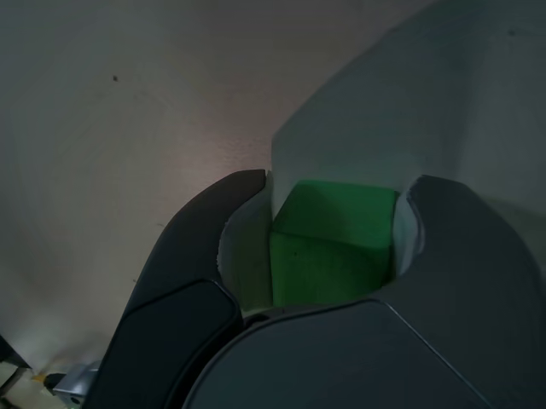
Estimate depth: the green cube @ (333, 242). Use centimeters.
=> Its depth is about 10.1cm.
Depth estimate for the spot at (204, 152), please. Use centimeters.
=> That's 15.4cm.
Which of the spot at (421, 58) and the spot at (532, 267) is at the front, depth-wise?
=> That's the spot at (532, 267).
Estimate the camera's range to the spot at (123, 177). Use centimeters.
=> Close to 18.0cm.
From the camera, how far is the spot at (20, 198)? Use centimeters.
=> Somewhere near 22.4cm.
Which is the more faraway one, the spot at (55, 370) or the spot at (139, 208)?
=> The spot at (55, 370) is farther.
